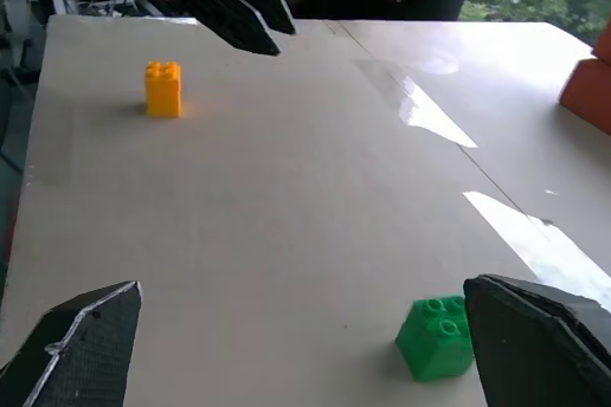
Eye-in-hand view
In standard image pixel coordinates, would the check x(the yellow cube @ column 162, row 88) > x(the green cube @ column 437, row 337) pass? Answer: No
Rotate this image 180 degrees: would the green cube @ column 437, row 337 then appear lower than the yellow cube @ column 162, row 88? Answer: No
To focus on the yellow cube @ column 162, row 88 instead of the green cube @ column 437, row 337, should a photographer set the lens farther or nearer? Answer: Farther
In 'the green cube @ column 437, row 337 is ___ the camera than the yellow cube @ column 162, row 88', which phrase, closer to or farther from, would make the sentence wrong? Answer: Farther from
If this photo were flipped top-to-bottom, would the green cube @ column 437, row 337 be to the left or right of the yellow cube @ column 162, row 88? Answer: Right
